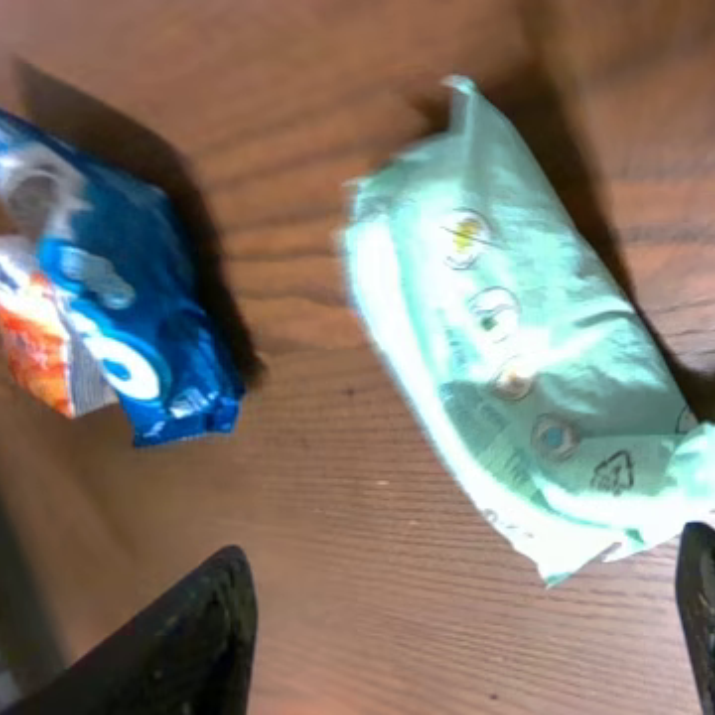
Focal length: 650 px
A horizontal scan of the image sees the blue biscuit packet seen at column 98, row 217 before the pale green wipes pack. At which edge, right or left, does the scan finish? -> right
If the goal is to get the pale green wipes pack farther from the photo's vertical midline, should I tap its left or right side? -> left
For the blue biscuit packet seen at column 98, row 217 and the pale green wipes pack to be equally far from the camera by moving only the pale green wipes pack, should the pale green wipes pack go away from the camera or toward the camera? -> away from the camera
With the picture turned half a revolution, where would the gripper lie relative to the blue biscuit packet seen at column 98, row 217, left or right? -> left
